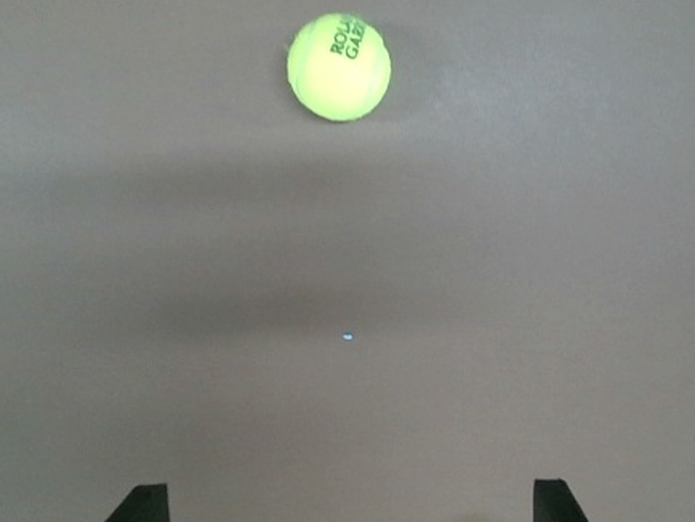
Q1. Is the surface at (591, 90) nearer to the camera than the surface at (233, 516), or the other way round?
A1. surface at (591, 90)

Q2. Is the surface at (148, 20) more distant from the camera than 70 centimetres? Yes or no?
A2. no

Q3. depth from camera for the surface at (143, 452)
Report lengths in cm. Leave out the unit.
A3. 51.7

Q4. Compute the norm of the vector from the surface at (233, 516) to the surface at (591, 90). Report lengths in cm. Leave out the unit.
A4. 44.4

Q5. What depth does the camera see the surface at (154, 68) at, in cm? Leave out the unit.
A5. 45.5

